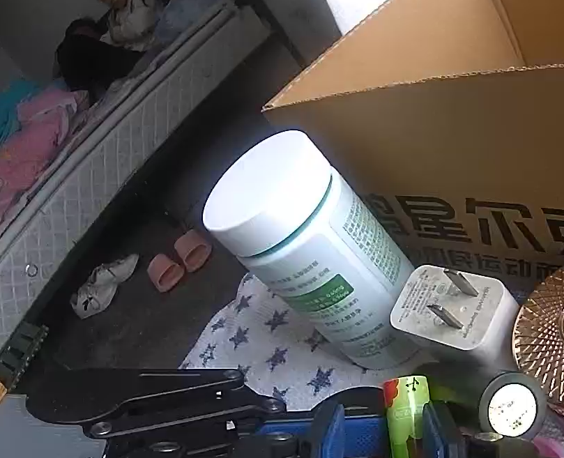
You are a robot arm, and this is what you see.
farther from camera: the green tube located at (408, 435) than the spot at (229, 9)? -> no
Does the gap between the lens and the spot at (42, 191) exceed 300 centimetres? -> no
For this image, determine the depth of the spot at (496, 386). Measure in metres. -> approx. 0.124 metres
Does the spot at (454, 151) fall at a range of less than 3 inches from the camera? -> no
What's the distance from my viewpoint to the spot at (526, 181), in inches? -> approx. 6.3 inches
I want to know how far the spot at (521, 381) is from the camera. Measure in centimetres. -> approx. 12.5 centimetres
